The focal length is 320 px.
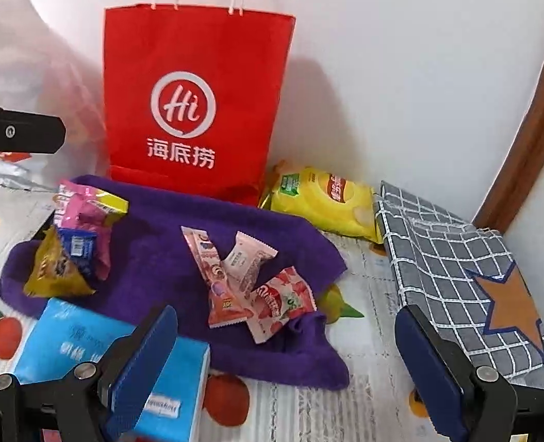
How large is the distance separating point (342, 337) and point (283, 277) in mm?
93

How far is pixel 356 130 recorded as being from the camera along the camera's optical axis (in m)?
0.49

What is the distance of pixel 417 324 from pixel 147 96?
1.214 feet

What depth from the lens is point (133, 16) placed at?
27.9 centimetres

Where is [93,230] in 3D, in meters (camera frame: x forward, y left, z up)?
(0.306, 0.194, -0.010)

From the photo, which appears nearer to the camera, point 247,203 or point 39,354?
point 39,354

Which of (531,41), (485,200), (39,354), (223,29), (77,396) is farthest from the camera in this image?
(485,200)

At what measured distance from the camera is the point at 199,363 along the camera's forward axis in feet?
0.72

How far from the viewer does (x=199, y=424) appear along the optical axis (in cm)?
22.9

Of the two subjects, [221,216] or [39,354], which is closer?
[39,354]

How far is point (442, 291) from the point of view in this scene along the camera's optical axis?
0.37 meters

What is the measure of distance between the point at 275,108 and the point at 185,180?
0.513ft

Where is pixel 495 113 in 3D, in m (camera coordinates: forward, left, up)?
(0.442, -0.397, 0.195)

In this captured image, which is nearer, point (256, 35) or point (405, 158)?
point (256, 35)

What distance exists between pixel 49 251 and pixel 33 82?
23.1cm

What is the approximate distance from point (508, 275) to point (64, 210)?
25.15 inches

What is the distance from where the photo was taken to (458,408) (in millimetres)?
61

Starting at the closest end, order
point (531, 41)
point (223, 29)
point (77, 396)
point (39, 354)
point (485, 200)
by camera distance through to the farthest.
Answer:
1. point (77, 396)
2. point (39, 354)
3. point (223, 29)
4. point (531, 41)
5. point (485, 200)

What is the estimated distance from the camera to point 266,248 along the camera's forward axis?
1.244 feet

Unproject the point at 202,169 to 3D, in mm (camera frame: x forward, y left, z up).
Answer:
(399, 90, 65)

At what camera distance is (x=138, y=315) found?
0.30 m

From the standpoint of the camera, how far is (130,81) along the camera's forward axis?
1.091ft

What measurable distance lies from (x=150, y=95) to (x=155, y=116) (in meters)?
0.03
